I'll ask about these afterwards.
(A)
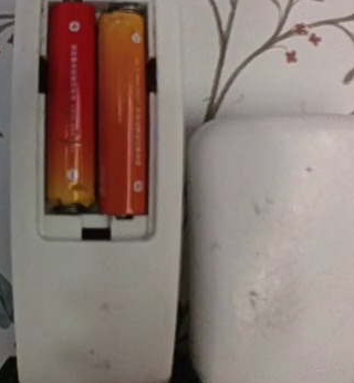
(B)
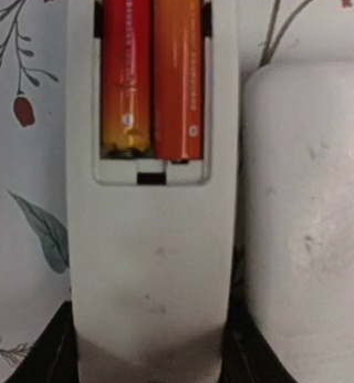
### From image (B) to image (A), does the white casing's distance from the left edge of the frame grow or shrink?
Shrink.

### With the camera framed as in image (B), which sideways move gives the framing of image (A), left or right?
Right.

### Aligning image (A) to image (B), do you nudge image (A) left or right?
Right.

